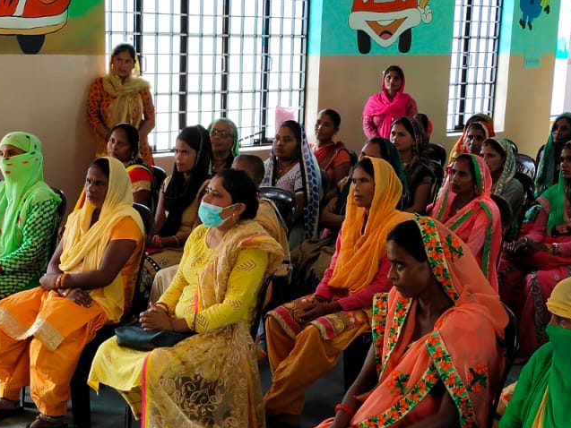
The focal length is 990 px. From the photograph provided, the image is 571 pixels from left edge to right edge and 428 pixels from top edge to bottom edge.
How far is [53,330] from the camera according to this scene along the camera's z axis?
4.07 m

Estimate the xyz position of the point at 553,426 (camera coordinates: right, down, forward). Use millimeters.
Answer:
(654, 522, 2456)

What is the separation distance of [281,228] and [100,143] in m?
3.68

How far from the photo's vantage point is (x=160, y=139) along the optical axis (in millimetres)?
8327

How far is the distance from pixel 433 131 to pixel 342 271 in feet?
21.2

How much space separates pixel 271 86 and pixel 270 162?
2.85 meters

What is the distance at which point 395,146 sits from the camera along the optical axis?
681 centimetres

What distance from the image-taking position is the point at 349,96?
31.1 feet

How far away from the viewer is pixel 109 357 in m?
3.79

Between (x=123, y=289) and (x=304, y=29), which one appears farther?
(x=304, y=29)

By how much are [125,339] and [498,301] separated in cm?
149

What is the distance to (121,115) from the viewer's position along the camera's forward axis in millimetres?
7309

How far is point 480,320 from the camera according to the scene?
9.22ft

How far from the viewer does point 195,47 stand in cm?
850

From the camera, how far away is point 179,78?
842 centimetres

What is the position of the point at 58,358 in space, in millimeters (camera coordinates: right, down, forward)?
(-954, 609, 4093)

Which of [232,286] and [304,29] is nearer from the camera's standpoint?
[232,286]

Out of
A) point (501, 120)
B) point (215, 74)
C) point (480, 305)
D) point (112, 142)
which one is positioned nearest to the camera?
point (480, 305)

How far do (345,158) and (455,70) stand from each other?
4.42 meters

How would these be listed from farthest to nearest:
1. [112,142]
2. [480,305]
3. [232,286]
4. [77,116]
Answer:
[77,116] > [112,142] > [232,286] > [480,305]

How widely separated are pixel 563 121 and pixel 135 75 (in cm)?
321

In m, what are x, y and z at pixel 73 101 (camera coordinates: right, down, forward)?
(-1.57, -0.83, 7.29)
